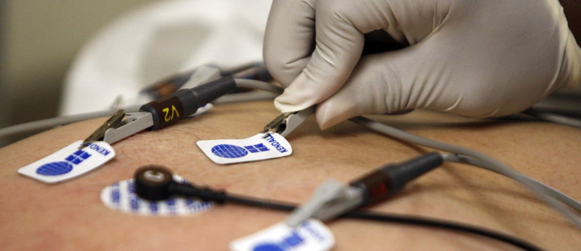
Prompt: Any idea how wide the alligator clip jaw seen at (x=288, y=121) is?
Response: 0.3 inches

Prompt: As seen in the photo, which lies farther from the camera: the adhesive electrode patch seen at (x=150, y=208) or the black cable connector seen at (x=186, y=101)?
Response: the black cable connector

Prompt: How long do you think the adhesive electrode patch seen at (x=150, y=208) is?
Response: 1.4 inches

